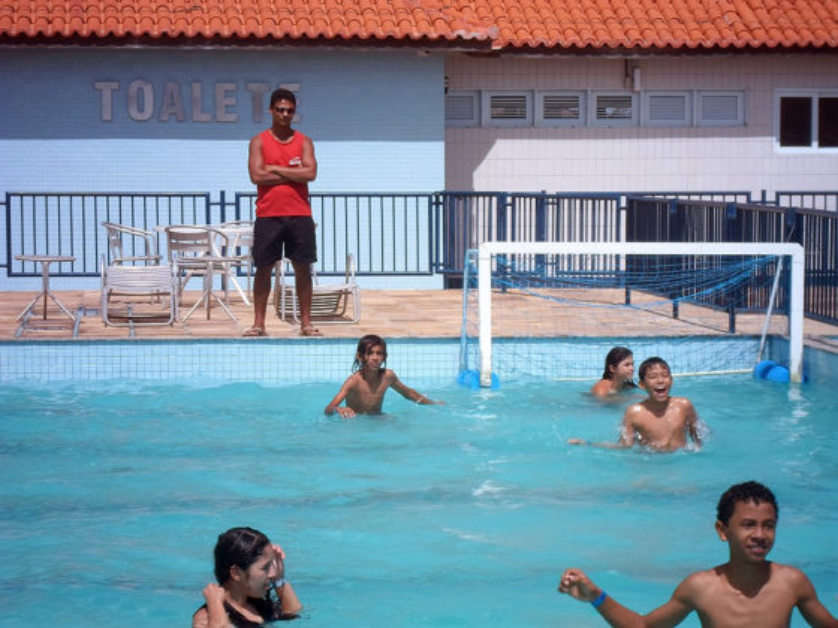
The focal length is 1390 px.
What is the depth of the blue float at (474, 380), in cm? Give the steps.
Edges: (457, 377), (499, 382)
Real size ≈ 38.5 cm
Apparent size = √((499 - 457)² + (382 - 377)²) = 42 px
Depth = focal length × real size / apparent size = 1390 × 38.5 / 42 = 1274.2 cm
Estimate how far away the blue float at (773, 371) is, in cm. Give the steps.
Edges: (754, 368), (789, 373)
Real size ≈ 32.4 cm
Apparent size = √((789 - 754)² + (373 - 368)²) = 35 px
Depth = focal length × real size / apparent size = 1390 × 32.4 / 35 = 1286.7 cm
